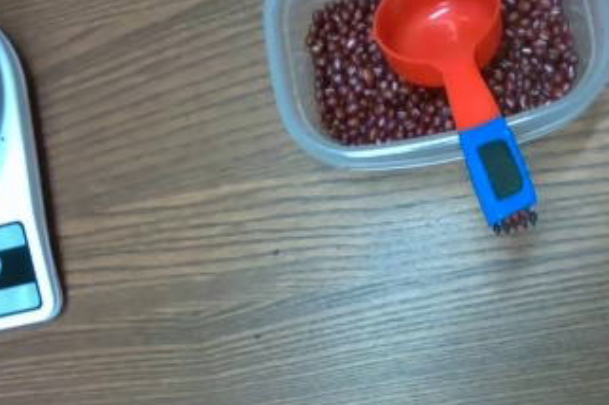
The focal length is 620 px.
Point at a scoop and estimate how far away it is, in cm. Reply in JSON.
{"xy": [437, 23], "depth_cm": 33.0}
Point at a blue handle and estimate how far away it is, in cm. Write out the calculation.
Location: (496, 163)
Opposite edges: (473, 180), (524, 160)
Apparent size = sqrt((524 - 473)**2 + (180 - 160)**2) = 55 px
Physical size ~ 2.3 cm
Depth = focal length * physical size / apparent size = 620 * 2.3 / 55 = 25.9 cm
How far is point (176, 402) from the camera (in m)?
0.373
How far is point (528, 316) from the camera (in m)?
0.340
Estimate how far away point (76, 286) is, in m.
0.388
